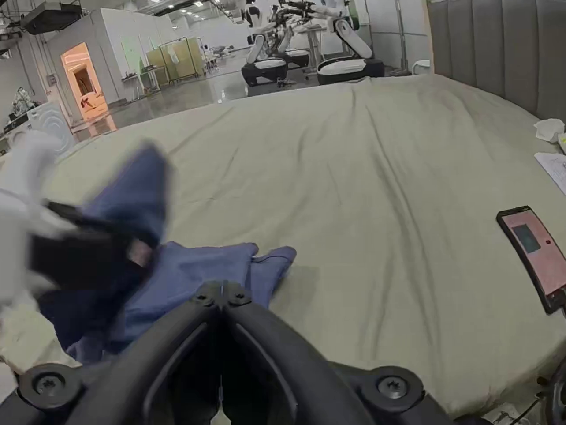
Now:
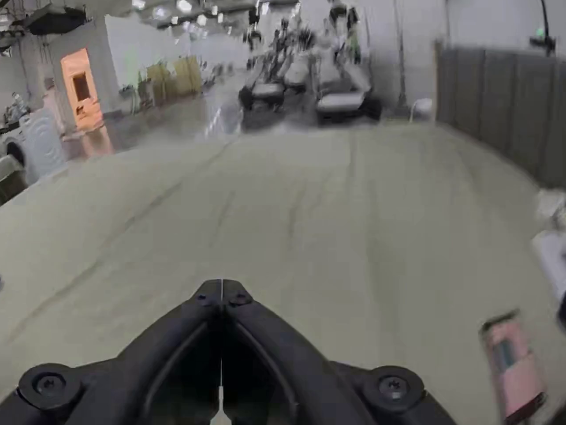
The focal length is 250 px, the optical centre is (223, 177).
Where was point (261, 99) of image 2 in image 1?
[264, 74]
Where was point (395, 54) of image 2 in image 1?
[394, 20]
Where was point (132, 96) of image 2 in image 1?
[136, 83]
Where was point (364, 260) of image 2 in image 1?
[371, 174]
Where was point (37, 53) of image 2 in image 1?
[37, 51]
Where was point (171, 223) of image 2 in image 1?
[186, 166]
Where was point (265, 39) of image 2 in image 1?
[263, 16]
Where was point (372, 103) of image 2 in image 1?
[374, 67]
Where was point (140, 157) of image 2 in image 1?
[151, 127]
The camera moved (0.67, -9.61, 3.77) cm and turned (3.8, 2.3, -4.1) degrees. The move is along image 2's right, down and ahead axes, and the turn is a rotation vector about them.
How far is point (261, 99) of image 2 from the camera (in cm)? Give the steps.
In image 1: (264, 74)
Lens distortion: too large to triangulate
Estimated depth ≈ 362.3 cm
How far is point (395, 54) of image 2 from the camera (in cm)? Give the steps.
In image 1: (394, 20)
Lens distortion: too large to triangulate
Estimated depth ≈ 253.0 cm
